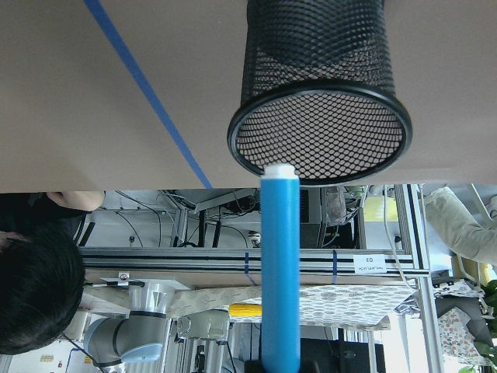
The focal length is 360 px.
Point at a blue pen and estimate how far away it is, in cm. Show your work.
Pixel: (279, 265)
Edge pixels: (260, 268), (298, 268)
Size in the image = 298 - 260 = 38 px
Real size: about 1.3 cm
Depth = focal length * real size / size in the image = 360 * 1.3 / 38 = 12.3 cm
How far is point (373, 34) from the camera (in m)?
0.169
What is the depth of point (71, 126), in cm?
35.0
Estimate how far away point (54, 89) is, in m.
0.302
